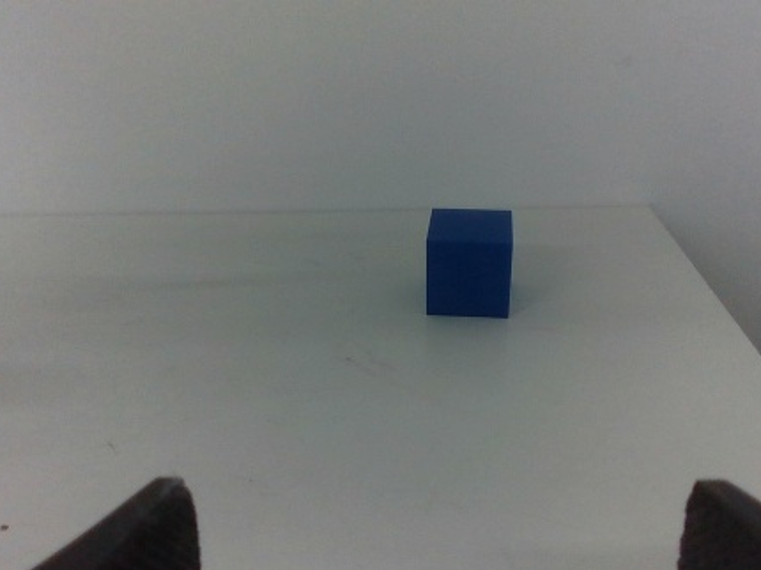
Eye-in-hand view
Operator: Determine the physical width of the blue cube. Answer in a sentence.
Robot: I'd put it at 1.9 inches.
